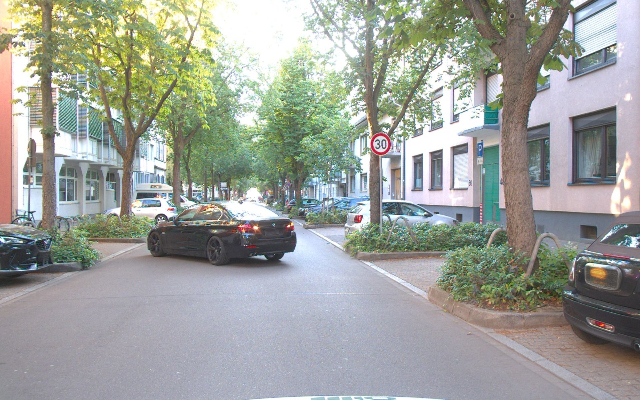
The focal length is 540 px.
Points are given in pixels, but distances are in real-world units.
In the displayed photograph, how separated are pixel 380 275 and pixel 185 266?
14.7 feet

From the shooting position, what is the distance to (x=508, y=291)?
6.84m

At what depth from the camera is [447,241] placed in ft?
48.3

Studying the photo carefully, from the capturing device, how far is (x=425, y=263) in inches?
499

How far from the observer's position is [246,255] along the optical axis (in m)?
11.9

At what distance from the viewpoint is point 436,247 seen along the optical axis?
1449 centimetres

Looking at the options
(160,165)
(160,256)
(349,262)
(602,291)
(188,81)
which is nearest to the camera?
(602,291)

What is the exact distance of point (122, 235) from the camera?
62.4 ft

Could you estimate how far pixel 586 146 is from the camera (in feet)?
53.4

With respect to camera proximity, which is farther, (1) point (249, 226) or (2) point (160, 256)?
(2) point (160, 256)

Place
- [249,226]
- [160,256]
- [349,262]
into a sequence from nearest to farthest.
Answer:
[249,226] < [349,262] < [160,256]

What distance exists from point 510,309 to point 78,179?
31736mm

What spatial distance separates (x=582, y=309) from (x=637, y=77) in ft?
33.5

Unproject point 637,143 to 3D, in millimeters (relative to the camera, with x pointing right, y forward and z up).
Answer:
(7721, 13316, 1259)

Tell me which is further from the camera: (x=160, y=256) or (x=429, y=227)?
(x=429, y=227)

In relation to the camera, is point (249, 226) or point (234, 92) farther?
point (234, 92)

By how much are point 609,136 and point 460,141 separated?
831 centimetres

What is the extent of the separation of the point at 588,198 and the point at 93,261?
13183 millimetres

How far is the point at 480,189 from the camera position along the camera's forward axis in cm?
2327

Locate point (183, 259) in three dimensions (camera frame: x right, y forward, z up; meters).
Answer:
(-3.62, 13.78, -1.53)

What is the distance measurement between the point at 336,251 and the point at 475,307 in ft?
30.6

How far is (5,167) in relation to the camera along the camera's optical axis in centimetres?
2316

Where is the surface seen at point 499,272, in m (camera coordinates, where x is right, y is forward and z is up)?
(2.28, 7.06, -0.95)
